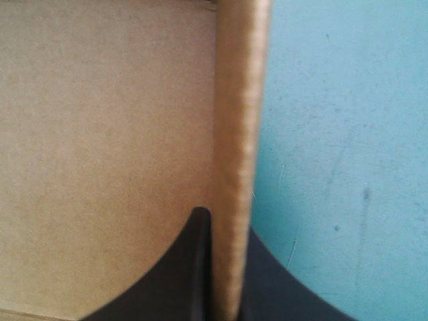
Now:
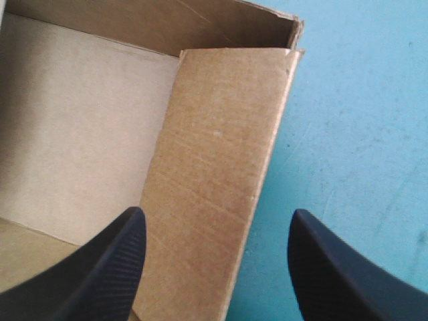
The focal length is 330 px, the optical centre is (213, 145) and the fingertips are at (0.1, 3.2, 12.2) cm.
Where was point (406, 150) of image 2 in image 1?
[339, 120]
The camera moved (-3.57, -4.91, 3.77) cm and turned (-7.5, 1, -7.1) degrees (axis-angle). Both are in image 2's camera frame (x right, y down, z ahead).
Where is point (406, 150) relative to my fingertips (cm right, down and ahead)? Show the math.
Match in image 1: (339, 120)
Lens distortion: small
With the camera's turn undone = (339, 120) rotated by (7.5, -1, 7.1) degrees = (339, 92)
Shift in x = 339 - 406 = -67 px
Pixels from centre = 339 - 213 = 126 px
Depth = (focal length · move right - pixels from centre · move ahead) / shift = (330 · (-3.57) - 126 · 3.77) / (-67) = (-1178.1 - 475.02) / (-67) = -1653.12 / (-67) = 24.7 cm
Right of the camera = (x - centre x) · depth / focal length = (406 - 213) · 24.7 / 330 = 14.4 cm
Down from the camera = (y - centre y) · depth / focal length = (150 - 145) · 24.7 / 330 = 0.4 cm
From the fingertips = (right, down, depth) - fingertips = (14.4, 0.4, 24.7) - (0.1, 3.2, 12.2) = (14.3, -2.8, 12.5) cm
Between the fingers? no
